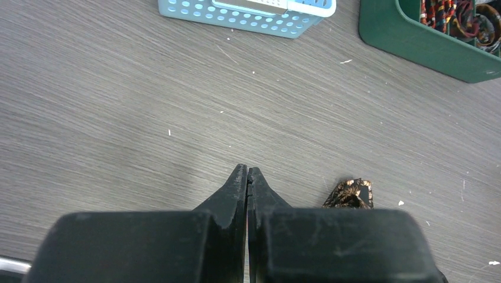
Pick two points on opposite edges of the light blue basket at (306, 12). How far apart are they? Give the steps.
True size: about 17.6 cm
Edge pixels: (181, 19), (322, 19)
Size in pixels = 322 - 181 = 141 px
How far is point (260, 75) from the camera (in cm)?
35.0
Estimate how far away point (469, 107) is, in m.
0.479
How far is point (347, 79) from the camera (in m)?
0.395
